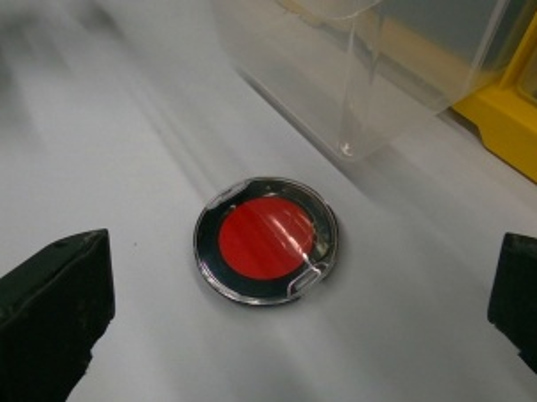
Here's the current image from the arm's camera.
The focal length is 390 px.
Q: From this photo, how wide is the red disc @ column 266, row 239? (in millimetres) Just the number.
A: 39
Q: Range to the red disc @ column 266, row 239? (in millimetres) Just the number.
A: 163
